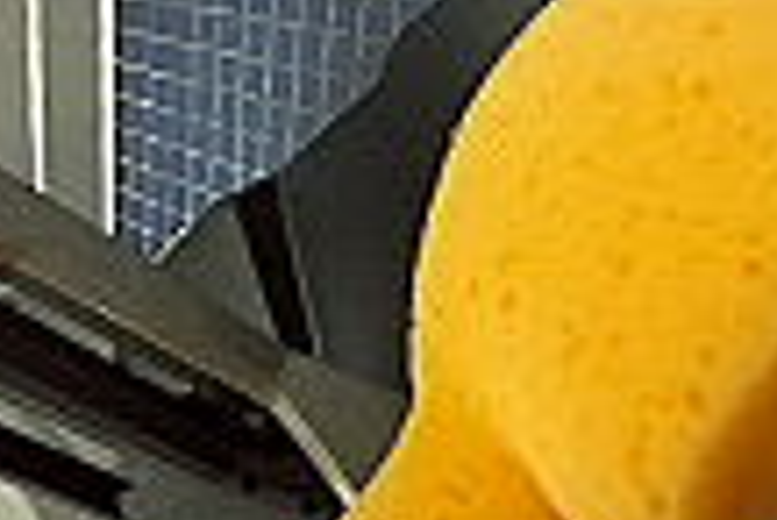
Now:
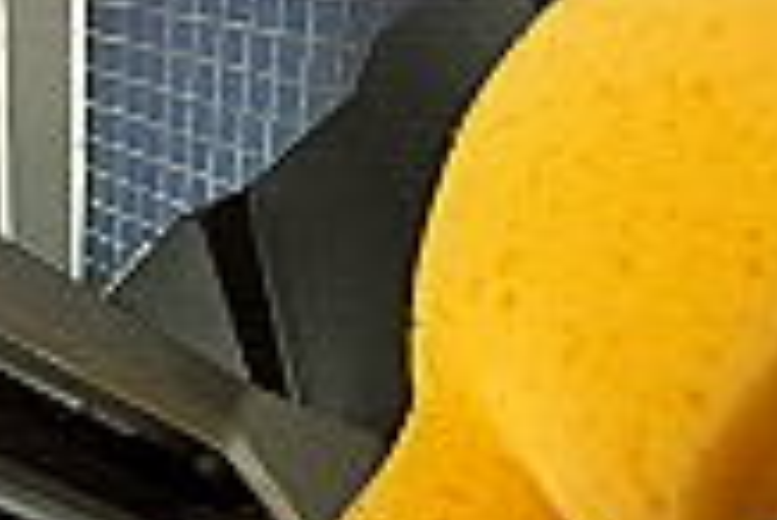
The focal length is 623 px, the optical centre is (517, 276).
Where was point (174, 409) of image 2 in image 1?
[224, 367]
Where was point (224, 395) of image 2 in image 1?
[268, 359]
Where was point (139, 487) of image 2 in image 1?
[199, 439]
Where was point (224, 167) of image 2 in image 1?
[252, 157]
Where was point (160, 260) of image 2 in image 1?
[195, 245]
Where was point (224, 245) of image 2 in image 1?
[257, 231]
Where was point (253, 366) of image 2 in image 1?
[283, 336]
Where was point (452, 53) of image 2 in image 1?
[470, 49]
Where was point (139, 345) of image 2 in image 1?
[197, 314]
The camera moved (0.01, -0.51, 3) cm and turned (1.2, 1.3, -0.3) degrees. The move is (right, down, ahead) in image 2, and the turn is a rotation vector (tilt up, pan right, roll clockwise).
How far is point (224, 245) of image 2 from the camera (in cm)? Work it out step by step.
Match in image 1: (257, 231)
Lens distortion: small
Without the rotation = (257, 231) rotated by (-1.2, -1.3, 0.3) degrees = (241, 242)
Disparity in x = 241 − 224 = 17 px
Pixels from centre = 241 − 517 = -276 px
Depth = (focal length × move right − pixels from centre × move ahead) ÷ disparity = (623 × 0.01 − (-276) × 3) ÷ 17 = (6.23 − (-828)) ÷ 17 = 834.23 ÷ 17 = 49.1 cm
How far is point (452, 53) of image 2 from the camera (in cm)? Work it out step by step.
Match in image 1: (470, 49)
Lens distortion: small
Without the rotation = (470, 49) rotated by (-1.2, -1.3, 0.3) degrees = (457, 63)
Disparity in y = 63 − 53 = 10 px
Pixels from centre = 63 − 276 = -213 px
Depth = (focal length × move down − pixels from centre × move ahead) ÷ disparity = (623 × (-0.51) − (-213) × 3) ÷ 10 = (-317.73 − (-639)) ÷ 10 = 321.27 ÷ 10 = 32.1 cm
